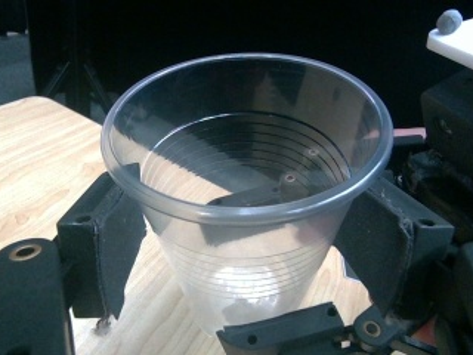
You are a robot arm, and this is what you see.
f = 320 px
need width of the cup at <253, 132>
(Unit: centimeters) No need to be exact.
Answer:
7 centimeters
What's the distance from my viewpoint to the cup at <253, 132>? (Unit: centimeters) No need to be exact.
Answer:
14 centimeters
